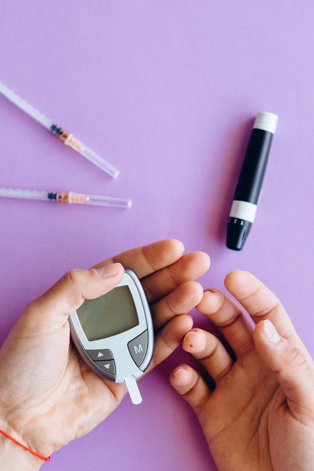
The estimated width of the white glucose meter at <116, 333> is 2 inches.
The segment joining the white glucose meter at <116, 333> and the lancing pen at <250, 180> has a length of 6 inches.
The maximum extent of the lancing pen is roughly 4 inches.
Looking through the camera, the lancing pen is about 22 inches away.
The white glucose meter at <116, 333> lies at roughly 20 inches from the camera.
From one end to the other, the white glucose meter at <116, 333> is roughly 4 inches.
